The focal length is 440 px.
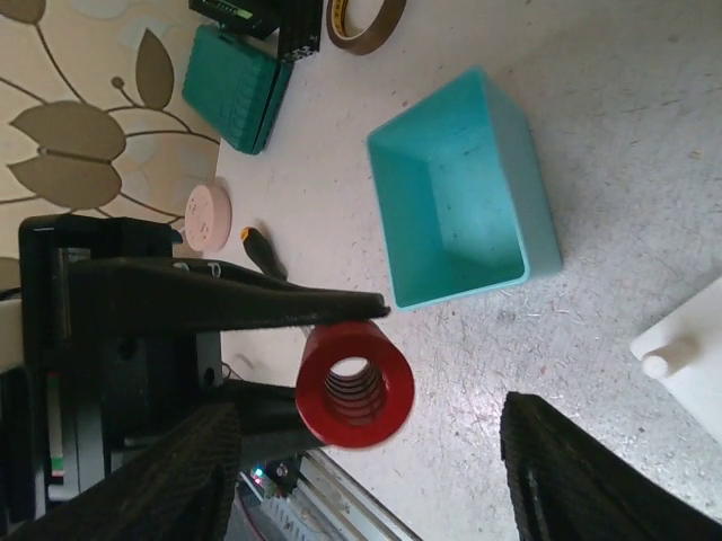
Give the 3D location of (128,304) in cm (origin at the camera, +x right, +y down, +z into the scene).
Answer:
(-6.6, 1.0, 12.4)

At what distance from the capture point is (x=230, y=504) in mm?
89

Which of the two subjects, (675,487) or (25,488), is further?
(675,487)

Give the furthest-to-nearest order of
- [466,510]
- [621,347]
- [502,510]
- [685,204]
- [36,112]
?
[36,112], [466,510], [502,510], [621,347], [685,204]

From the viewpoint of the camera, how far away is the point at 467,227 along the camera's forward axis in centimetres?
36.1

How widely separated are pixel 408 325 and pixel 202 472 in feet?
1.108

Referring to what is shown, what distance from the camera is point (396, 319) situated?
0.415m

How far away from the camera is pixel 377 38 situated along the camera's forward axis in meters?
0.430

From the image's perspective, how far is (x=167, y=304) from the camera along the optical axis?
122 millimetres

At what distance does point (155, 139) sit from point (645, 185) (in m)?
0.666

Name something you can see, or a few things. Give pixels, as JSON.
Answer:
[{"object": "spring", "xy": [354, 384]}]

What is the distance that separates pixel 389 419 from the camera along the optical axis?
0.115m

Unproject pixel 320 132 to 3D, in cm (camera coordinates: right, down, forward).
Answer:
(-4.2, -15.6, 50.1)

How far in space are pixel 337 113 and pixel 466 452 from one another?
1.192 feet

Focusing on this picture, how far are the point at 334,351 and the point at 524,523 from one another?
0.184ft

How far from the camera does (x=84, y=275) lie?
0.414ft

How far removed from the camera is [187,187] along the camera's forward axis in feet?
2.422

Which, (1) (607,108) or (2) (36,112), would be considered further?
(2) (36,112)
